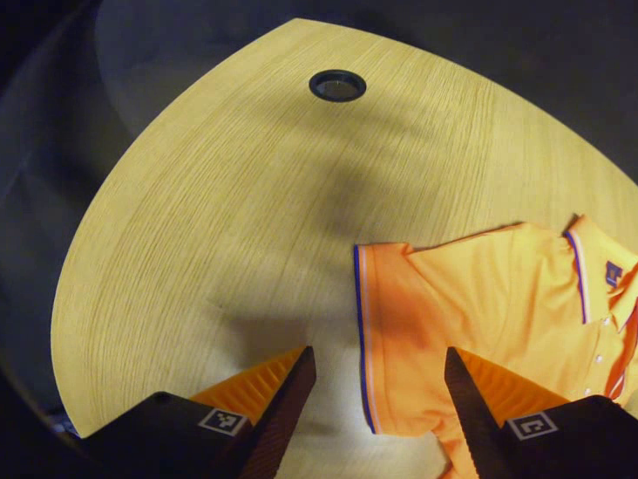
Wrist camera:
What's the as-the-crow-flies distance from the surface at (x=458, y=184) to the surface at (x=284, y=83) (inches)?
8.0 in

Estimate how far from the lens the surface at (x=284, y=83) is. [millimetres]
239 mm

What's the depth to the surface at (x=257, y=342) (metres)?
0.173 m

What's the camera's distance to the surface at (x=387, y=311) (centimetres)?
17.6 cm

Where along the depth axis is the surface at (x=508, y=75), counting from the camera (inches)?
9.1 in

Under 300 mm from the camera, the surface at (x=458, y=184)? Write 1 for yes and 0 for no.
1

